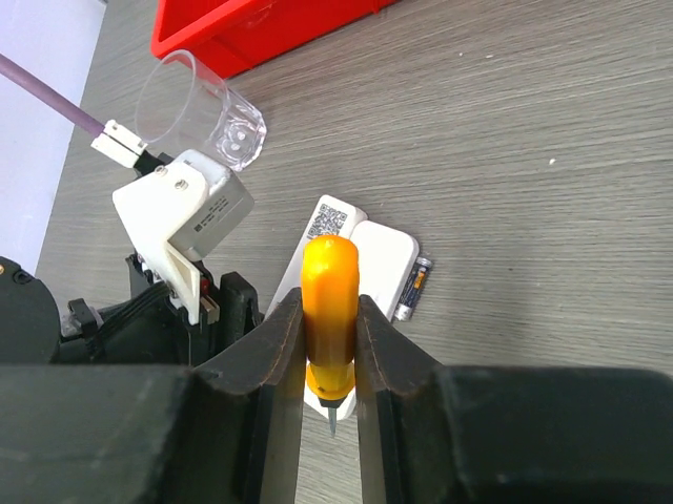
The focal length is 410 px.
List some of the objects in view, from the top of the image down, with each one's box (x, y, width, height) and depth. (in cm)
red plastic crate: [151, 0, 245, 78], 36.7 cm
clear plastic cup: [135, 50, 132, 121], 38.0 cm
white plastic device: [113, 150, 140, 174], 17.2 cm
white plastic device: [268, 195, 151, 226], 26.4 cm
AA battery: [394, 257, 38, 64], 26.4 cm

